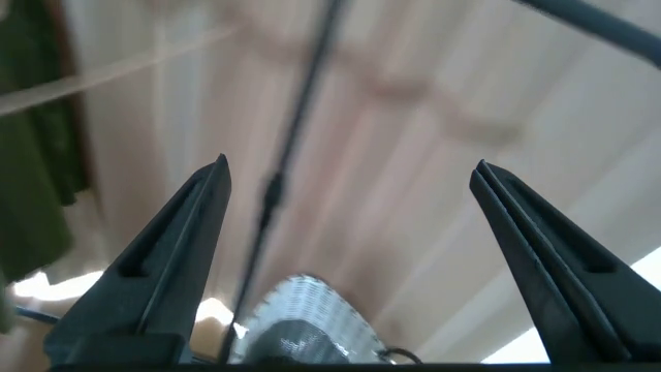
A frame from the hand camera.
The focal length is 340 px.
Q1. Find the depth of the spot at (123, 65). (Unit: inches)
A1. 20.0 inches.

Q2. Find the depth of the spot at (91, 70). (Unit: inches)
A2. 20.4 inches.

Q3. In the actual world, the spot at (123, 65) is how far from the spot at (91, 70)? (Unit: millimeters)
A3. 59 millimeters.

